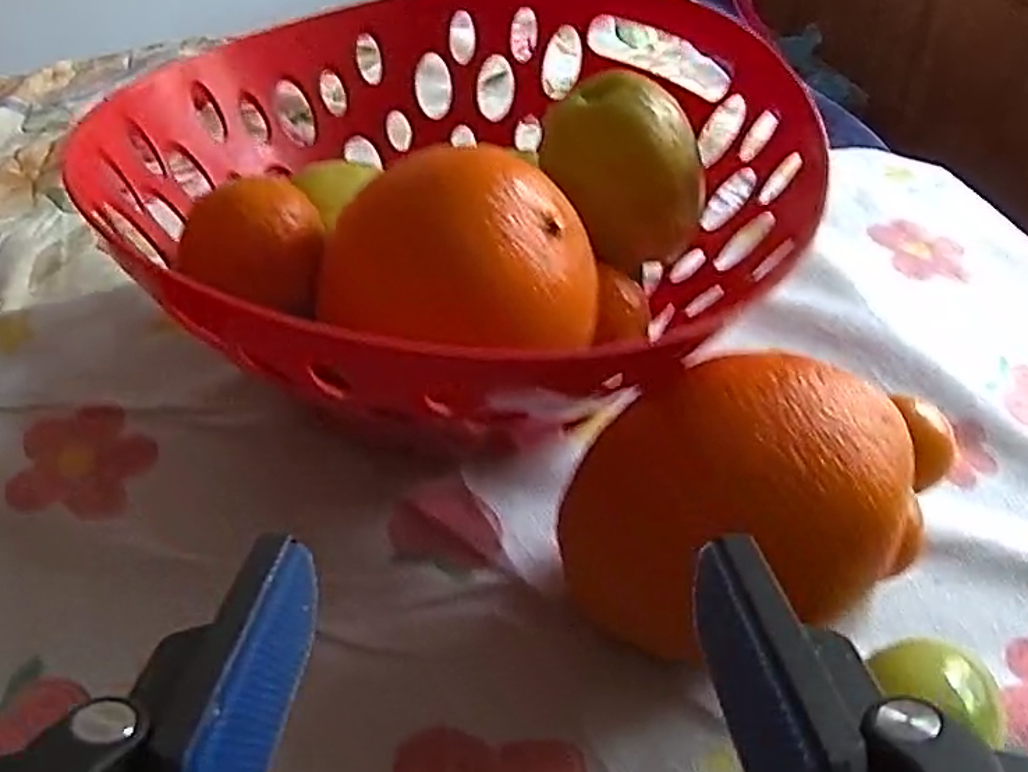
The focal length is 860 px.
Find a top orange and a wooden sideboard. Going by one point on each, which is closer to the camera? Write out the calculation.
Top orange: at (463, 250), depth ~ 21.3 cm
Wooden sideboard: at (1013, 55), depth ~ 125.1 cm
Depths: 21.3 < 125.1
Answer: top orange
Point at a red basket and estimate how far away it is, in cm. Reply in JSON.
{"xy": [378, 80], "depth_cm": 35.6}
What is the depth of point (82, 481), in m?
0.258
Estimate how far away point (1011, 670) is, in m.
0.217
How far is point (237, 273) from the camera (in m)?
0.239
